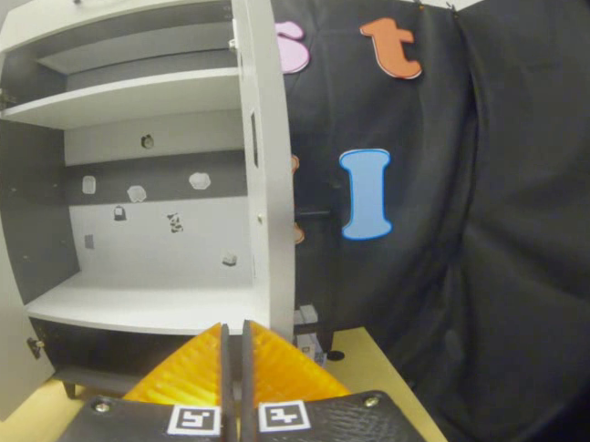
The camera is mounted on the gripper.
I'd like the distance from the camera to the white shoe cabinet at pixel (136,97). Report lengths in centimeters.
I'd say 43.1 centimeters.

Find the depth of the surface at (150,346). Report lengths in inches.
Depth: 24.8 inches.

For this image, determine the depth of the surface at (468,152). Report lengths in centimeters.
It's about 92.7 centimeters away.

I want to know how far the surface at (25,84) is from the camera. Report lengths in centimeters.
37.0 centimeters or so.

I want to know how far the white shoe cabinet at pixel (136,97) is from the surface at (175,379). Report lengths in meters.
Approximately 0.532 meters.

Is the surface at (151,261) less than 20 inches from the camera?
no

